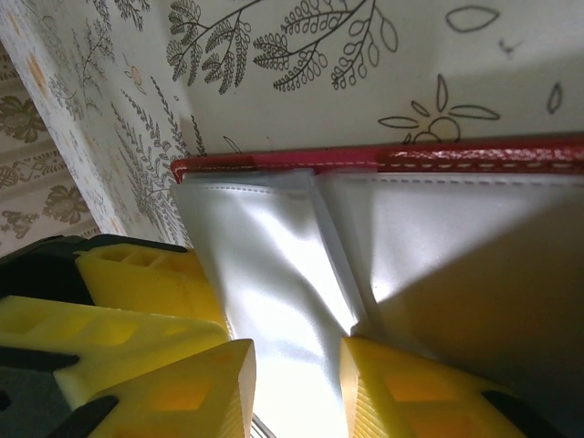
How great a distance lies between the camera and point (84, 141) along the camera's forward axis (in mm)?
305

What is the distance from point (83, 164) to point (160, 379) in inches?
14.53

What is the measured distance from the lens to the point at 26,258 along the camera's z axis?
127mm

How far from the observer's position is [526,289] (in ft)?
0.181

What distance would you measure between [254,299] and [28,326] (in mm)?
62

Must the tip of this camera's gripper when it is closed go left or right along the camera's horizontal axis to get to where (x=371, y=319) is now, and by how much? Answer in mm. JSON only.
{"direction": "right", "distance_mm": 17}

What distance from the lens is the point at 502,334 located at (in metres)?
0.062

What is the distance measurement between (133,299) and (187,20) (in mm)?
93

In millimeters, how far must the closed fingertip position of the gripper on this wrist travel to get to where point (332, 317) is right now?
13

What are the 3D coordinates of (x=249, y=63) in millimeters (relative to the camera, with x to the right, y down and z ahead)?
(-11, -37, 83)

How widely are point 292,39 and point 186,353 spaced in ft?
0.261

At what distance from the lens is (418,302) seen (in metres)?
0.073

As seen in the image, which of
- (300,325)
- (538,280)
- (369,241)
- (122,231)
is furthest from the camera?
(122,231)

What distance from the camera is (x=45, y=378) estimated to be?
0.248 ft

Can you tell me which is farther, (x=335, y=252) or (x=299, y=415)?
(x=299, y=415)

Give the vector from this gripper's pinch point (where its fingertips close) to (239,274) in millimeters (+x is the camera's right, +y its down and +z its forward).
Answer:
(-19, -17, 24)

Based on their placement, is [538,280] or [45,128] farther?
[45,128]

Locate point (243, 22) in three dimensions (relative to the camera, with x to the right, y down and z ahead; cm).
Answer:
(-1.1, -4.4, 7.9)

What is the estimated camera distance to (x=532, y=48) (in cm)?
4.2

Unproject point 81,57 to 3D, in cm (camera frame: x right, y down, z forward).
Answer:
(-11.6, -8.8, 19.2)

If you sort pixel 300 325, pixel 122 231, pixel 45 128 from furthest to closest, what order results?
pixel 45 128 → pixel 122 231 → pixel 300 325

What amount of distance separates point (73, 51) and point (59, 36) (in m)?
0.020

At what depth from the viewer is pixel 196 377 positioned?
0.071 metres

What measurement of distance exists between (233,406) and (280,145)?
0.058 meters

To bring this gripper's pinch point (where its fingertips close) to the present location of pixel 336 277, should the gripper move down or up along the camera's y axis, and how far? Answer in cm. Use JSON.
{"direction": "up", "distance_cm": 2.1}

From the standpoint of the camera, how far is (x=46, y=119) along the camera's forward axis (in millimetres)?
446
